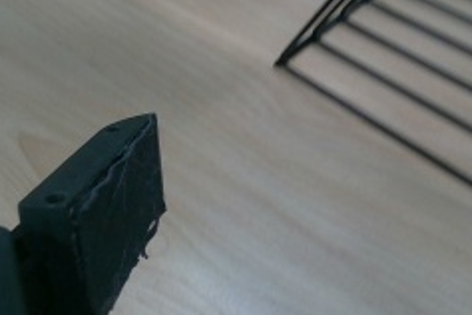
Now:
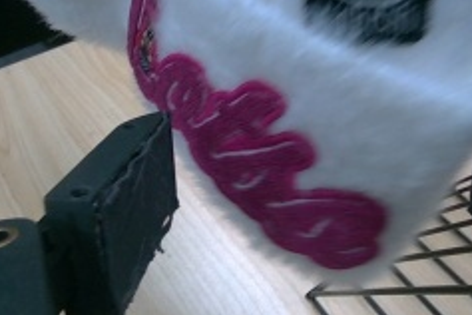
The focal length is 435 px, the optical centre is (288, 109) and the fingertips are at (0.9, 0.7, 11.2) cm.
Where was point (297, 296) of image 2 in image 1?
[264, 68]
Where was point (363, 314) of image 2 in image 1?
[334, 65]
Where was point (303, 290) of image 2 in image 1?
[269, 59]
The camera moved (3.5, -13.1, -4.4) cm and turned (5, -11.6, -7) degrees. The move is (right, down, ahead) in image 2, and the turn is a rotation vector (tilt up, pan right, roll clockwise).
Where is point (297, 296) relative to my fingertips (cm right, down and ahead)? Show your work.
Match in image 1: (264, 68)
Lens distortion: small
Without the rotation = (264, 68) rotated by (-5, 11.6, 7) degrees = (355, 109)
Parallax in y = 109 − 296 = -187 px
Pixels from centre = 109 − 109 = 0 px
Depth = (focal length × move down − pixels from centre × move ahead) ÷ parallax = (435 × (-13.1) − 0 × (-4.4)) ÷ (-187) = (-5698.5 − 0) ÷ (-187) = -5698.5 ÷ (-187) = 30.5 cm
Right of the camera = (x − centre x) × depth ÷ focal length = (297 − 288) × 30.5 ÷ 435 = 0.6 cm
Down from the camera = (y − centre y) × depth ÷ focal length = (296 − 109) × 30.5 ÷ 435 = 13.1 cm
Offset = (right, down, depth) − fingertips = (0.6, 13.1, 30.5) − (0.9, 0.7, 11.2) = (-0.3, 12.4, 19.3) cm
If I closed now, would that point be between the fingertips? no
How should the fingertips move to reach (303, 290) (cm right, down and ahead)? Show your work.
Match in image 1: (269, 59)
Lens distortion: small
Without the rotation = (269, 59) rotated by (-5, 11.6, 7) degrees = (361, 100)
Parallax in y = 100 − 290 = -190 px
Pixels from centre = 100 − 109 = -9 px
Depth = (focal length × move down − pixels from centre × move ahead) ÷ parallax = (435 × (-13.1) − (-9) × (-4.4)) ÷ (-190) = (-5698.5 − 39.6) ÷ (-190) = -5738.1 ÷ (-190) = 30.2 cm
Right of the camera = (x − centre x) × depth ÷ focal length = (303 − 288) × 30.2 ÷ 435 = 1.0 cm
Down from the camera = (y − centre y) × depth ÷ focal length = (290 − 109) × 30.2 ÷ 435 = 12.6 cm
Offset = (right, down, depth) − fingertips = (1.0, 12.6, 30.2) − (0.9, 0.7, 11.2) = (0.1, 11.9, 19.0) cm
If I closed now, would that point be between the fingertips? no
